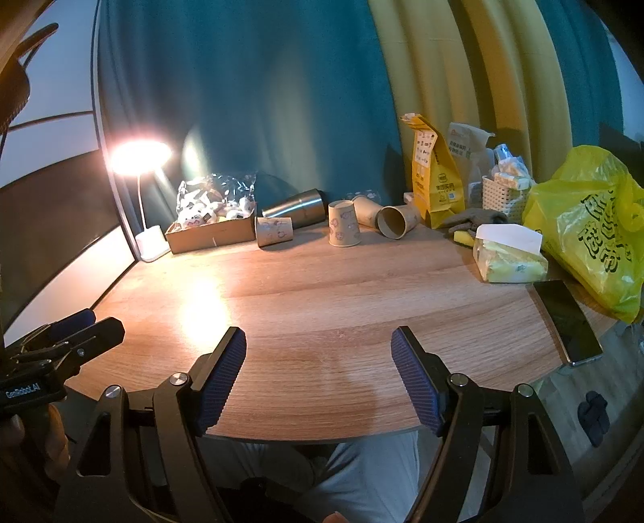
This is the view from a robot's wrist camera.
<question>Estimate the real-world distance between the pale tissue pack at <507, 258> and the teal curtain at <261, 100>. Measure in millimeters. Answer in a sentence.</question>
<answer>The segment joining the pale tissue pack at <507, 258> and the teal curtain at <261, 100> has a length of 662 mm.</answer>
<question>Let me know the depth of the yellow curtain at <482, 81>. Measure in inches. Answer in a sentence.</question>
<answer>In this image, the depth of the yellow curtain at <482, 81> is roughly 17.9 in.</answer>
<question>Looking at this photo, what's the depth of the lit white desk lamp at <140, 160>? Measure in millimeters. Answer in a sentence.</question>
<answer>The range from the camera to the lit white desk lamp at <140, 160> is 520 mm.</answer>
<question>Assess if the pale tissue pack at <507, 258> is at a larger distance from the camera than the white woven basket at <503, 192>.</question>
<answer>no</answer>
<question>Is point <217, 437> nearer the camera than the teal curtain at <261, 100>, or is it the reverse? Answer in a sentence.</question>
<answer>Comparing point <217, 437> with the teal curtain at <261, 100>, the nearer to the camera is point <217, 437>.</answer>
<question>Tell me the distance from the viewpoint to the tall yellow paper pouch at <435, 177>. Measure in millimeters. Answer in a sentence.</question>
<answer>From the viewpoint of this photo, the tall yellow paper pouch at <435, 177> is 479 mm away.</answer>
